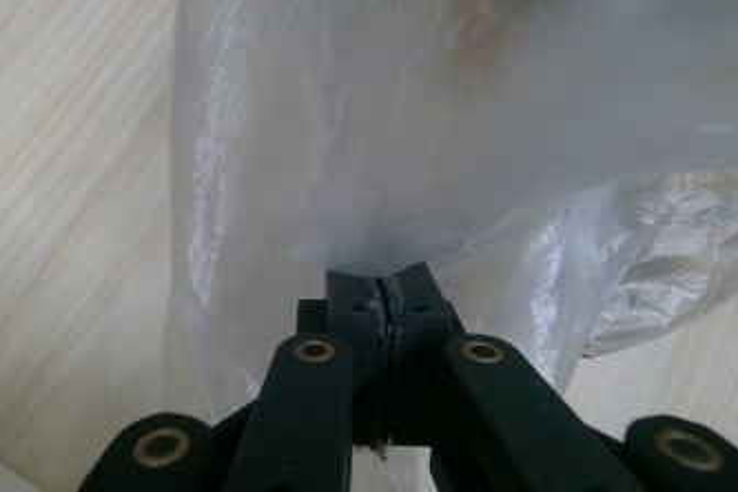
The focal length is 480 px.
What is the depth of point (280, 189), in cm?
15.7
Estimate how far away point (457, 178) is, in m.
0.144
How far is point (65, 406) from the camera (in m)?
0.143
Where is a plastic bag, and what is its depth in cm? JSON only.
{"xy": [455, 123], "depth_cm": 15.2}
